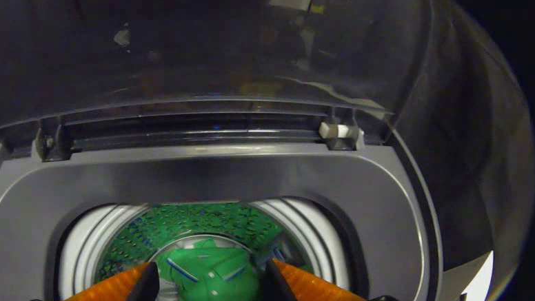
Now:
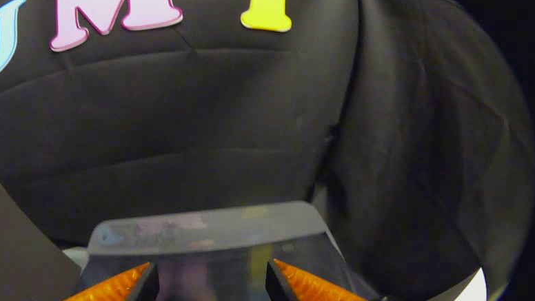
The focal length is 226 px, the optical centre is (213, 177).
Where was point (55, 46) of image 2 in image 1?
out of view
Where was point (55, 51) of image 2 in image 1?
out of view
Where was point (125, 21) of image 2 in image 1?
out of view
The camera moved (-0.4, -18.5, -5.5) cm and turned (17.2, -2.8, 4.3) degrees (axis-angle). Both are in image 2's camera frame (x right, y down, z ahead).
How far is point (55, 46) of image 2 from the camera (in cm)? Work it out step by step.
Same point in image 1: out of view, so can't triangulate
Depth ≈ 33.2 cm
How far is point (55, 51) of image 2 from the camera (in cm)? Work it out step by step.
Same point in image 1: out of view, so can't triangulate
Depth ≈ 34.1 cm
